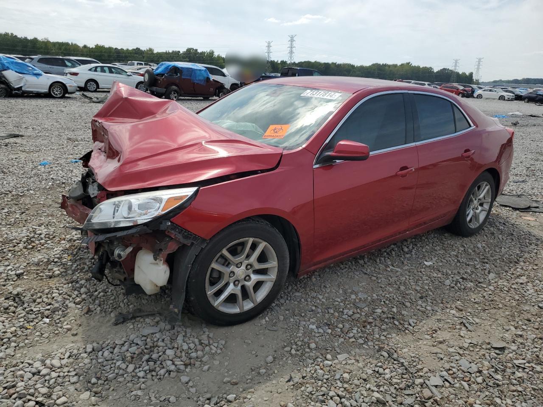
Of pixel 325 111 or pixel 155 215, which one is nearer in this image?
pixel 155 215

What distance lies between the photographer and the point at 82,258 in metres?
3.69

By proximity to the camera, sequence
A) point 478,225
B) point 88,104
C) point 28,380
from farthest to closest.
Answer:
point 88,104, point 478,225, point 28,380

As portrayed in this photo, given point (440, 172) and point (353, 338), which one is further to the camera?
point (440, 172)

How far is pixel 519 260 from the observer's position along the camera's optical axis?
4.31m

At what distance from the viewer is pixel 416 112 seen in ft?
12.7

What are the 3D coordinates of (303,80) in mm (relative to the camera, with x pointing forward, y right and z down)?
(4008, 316, -1215)

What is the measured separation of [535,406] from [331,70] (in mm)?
40475

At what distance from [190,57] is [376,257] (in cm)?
4693

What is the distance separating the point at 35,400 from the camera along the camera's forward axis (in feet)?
7.25

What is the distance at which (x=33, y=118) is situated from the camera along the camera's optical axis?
11.5 meters

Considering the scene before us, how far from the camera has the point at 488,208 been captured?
4793 millimetres

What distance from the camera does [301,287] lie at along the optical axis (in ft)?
11.5

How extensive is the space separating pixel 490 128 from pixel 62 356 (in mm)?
4637

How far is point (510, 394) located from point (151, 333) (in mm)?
2340

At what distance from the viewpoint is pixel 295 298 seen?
333 cm

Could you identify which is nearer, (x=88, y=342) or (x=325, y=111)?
(x=88, y=342)

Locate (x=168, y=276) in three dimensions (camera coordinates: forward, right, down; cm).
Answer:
(262, -66, 47)

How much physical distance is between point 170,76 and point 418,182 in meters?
16.9

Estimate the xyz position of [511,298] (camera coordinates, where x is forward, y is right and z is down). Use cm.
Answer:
(360, 212, 84)

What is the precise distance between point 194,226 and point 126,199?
0.46 metres

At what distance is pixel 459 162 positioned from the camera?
4.13 m

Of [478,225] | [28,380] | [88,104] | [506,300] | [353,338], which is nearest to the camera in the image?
[28,380]
